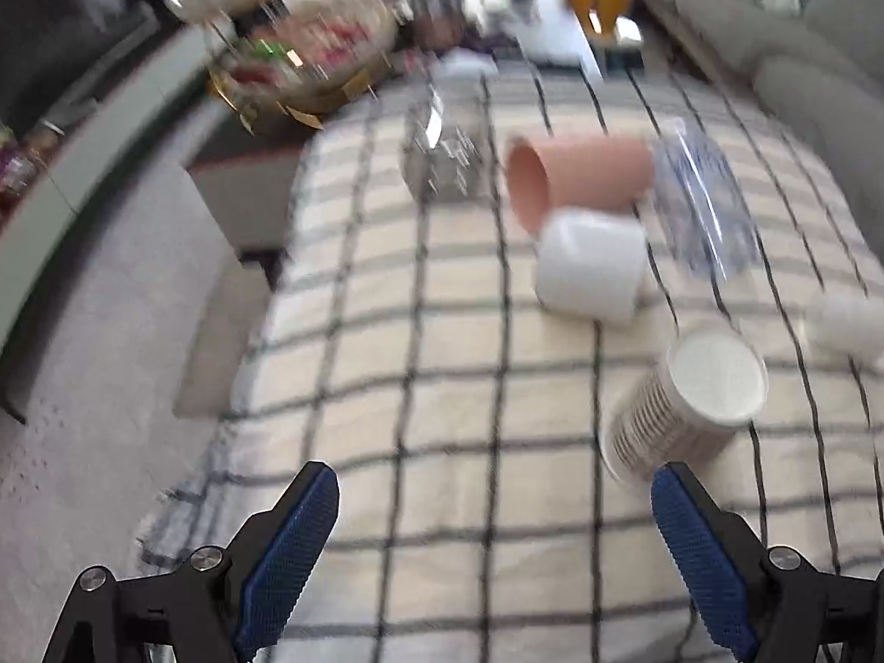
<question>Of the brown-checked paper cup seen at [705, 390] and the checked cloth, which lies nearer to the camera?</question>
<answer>The brown-checked paper cup.</answer>
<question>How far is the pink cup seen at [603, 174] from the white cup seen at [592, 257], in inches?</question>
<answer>3.7 inches.</answer>
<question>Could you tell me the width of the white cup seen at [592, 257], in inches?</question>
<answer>2.6 inches.</answer>
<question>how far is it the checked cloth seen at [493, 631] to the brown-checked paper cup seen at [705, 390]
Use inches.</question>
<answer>6.4 inches.</answer>
